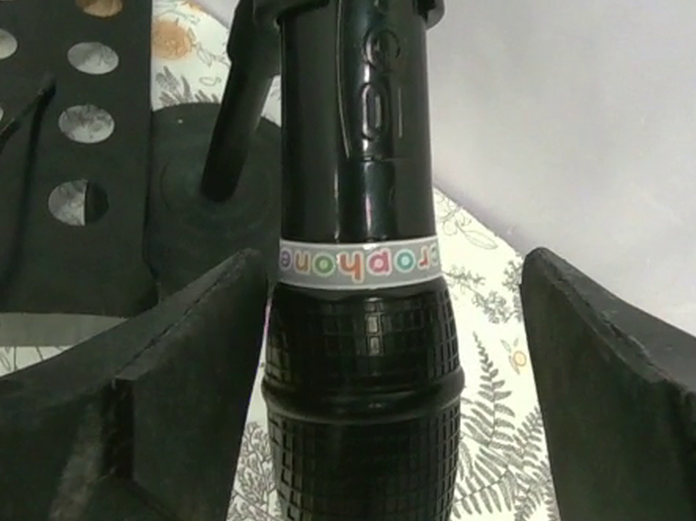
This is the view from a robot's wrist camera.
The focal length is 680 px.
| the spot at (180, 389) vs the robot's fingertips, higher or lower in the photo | lower |
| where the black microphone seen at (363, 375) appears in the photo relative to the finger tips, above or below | below |
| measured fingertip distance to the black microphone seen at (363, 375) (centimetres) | 3 |
